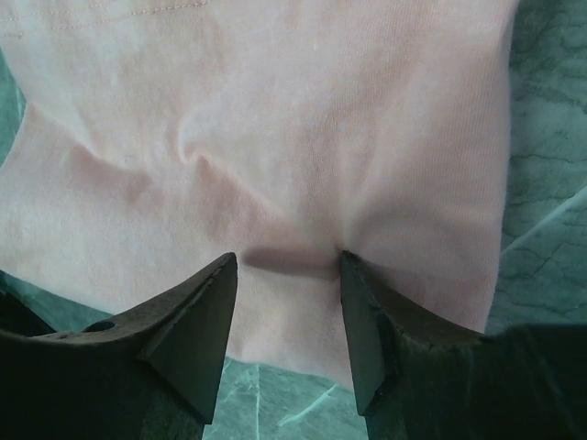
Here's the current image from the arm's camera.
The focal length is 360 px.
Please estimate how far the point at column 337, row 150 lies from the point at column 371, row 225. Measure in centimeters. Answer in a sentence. In the real scene, the point at column 337, row 150 and the point at column 371, row 225 are separated by 2.9 cm, point to point.
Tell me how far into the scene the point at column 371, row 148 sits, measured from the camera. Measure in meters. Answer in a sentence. Seen from the camera, the point at column 371, row 148 lies at a depth of 0.121 m.
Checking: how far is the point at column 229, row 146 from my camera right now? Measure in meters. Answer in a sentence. The range from the camera to the point at column 229, row 146 is 0.146 m.
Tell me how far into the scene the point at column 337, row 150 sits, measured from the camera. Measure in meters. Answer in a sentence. From the lens, the point at column 337, row 150 is about 0.126 m away.
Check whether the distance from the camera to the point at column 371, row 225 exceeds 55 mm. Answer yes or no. Yes.
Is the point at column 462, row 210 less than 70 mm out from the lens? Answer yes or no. No.
